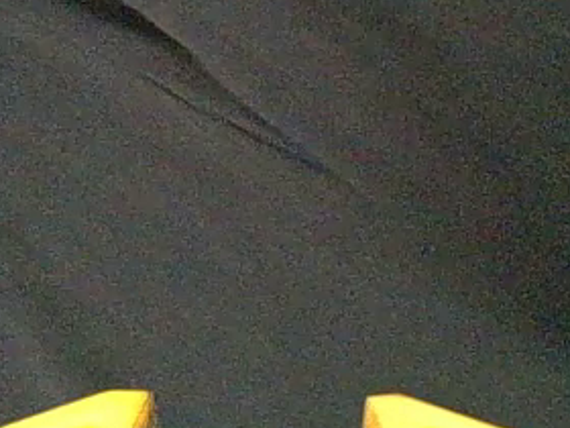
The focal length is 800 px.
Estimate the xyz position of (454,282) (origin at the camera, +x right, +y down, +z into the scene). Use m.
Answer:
(0.034, 0.013, 0.164)

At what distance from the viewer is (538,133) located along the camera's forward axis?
0.158m

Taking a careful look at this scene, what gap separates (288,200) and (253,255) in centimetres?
1.5

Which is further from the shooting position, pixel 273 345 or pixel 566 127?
pixel 273 345

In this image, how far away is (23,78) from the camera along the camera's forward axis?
22.2 centimetres

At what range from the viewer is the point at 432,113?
0.547 feet

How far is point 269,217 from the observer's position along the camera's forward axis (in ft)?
0.605

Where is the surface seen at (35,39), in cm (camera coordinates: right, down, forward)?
(-7.0, -4.9, 21.9)

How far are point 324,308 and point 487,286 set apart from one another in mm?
36

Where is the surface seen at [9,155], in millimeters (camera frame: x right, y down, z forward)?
(-79, -17, 225)

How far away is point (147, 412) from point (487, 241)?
0.297ft

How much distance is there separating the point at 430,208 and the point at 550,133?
0.028 m

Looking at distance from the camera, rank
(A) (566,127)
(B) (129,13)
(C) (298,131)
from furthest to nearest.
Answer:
(B) (129,13) > (C) (298,131) > (A) (566,127)

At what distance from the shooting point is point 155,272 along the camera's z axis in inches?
7.83

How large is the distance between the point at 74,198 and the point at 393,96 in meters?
0.092

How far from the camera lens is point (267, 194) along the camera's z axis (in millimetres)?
185

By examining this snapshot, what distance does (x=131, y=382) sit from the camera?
20.0 centimetres

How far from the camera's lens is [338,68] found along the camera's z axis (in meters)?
0.176

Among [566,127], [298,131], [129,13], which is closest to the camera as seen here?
[566,127]

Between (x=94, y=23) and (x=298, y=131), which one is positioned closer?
(x=298, y=131)

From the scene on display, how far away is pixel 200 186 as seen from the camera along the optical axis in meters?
0.194

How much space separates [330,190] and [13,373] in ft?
0.345
